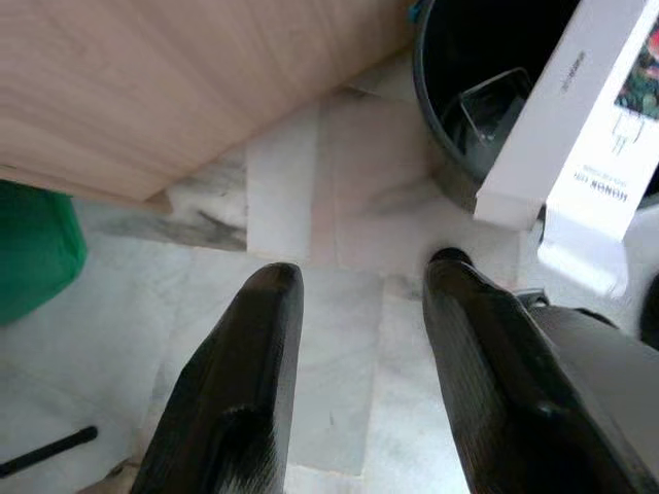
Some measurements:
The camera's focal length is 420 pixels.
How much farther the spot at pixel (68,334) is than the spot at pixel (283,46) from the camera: 32.0 cm.
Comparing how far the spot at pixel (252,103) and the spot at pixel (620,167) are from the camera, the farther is the spot at pixel (252,103).
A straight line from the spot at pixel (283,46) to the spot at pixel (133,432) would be 69.5 cm long.
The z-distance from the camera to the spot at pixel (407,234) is 66.0 cm.
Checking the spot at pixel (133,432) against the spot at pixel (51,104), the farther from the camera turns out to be the spot at pixel (133,432).
